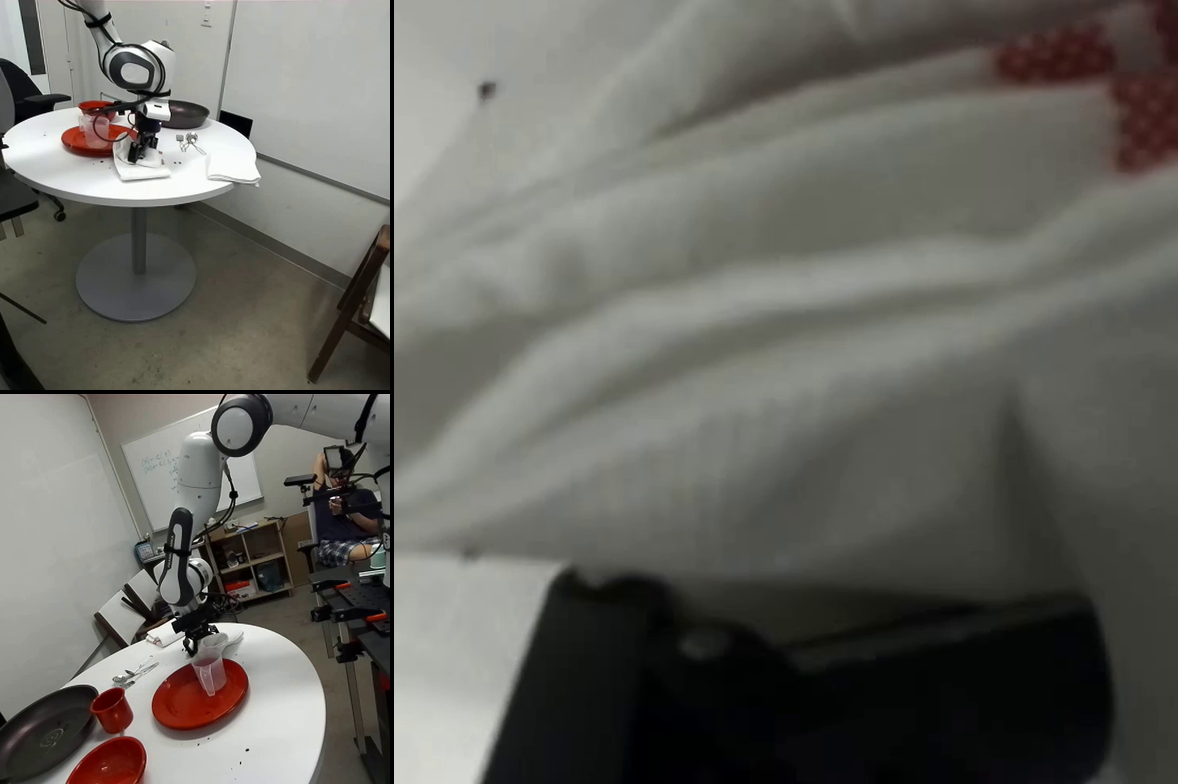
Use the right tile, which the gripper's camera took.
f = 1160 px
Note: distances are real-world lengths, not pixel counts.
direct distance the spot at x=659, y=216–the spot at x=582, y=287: 0.013 m
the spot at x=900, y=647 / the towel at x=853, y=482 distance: 0.020 m
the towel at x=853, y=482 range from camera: 0.133 m
